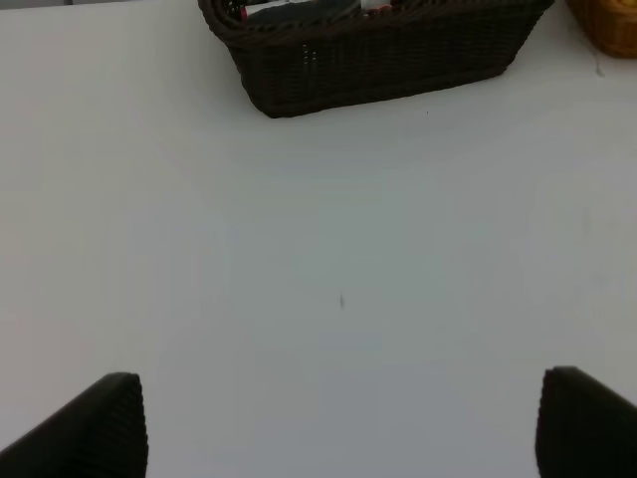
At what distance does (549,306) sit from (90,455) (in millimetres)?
358

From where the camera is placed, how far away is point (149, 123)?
51.3 cm

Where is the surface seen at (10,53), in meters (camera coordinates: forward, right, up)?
(0.572, -0.294, 0.178)

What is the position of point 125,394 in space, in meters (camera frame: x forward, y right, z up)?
(0.112, -0.037, -0.028)

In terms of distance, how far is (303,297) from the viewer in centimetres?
40.8

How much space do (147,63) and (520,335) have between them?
40.6cm

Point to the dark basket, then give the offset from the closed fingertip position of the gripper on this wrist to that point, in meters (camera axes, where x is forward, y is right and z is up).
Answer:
[378, 65], offset (0.361, 0.040, 0.172)

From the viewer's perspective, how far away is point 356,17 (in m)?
0.438

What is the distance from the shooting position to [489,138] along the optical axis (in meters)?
0.505

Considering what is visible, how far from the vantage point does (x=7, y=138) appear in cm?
49.9

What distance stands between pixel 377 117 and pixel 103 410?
447 millimetres

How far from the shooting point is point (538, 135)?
0.507m

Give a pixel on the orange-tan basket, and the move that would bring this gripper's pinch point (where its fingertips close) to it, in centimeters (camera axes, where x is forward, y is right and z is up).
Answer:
(606, 26), offset (41.7, 24.8, 22.2)

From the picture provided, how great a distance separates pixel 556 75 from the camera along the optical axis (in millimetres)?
559

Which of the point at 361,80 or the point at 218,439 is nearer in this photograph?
the point at 218,439

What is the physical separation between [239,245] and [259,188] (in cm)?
5.7

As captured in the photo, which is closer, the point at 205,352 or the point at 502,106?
the point at 205,352

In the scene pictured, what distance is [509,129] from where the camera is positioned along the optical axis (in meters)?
0.512
